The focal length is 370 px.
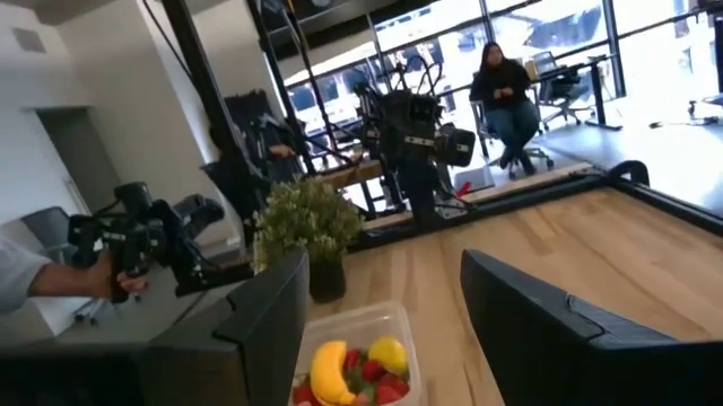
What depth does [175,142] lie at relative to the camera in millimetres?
3691

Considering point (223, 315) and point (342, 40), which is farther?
point (342, 40)

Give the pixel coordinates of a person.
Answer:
(505,96)

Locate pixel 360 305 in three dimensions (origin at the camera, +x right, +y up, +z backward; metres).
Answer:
(0.001, -0.170, -0.603)

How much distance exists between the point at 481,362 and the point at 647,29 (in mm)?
4860

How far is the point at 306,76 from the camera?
3.56m

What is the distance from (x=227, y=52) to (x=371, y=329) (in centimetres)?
418.4

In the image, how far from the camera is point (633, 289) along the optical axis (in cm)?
43.8

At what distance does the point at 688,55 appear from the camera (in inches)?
145.73

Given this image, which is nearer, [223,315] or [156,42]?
[223,315]

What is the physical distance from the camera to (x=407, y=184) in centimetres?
77.7

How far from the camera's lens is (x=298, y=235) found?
1.882ft

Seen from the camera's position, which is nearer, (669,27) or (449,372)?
(449,372)

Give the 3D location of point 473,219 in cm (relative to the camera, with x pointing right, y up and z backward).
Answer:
(24.2, -3.8, -78.5)

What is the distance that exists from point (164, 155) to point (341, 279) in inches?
145.84

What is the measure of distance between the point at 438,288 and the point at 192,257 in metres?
0.65

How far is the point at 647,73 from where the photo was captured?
3.88 meters

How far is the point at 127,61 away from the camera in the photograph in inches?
139.14
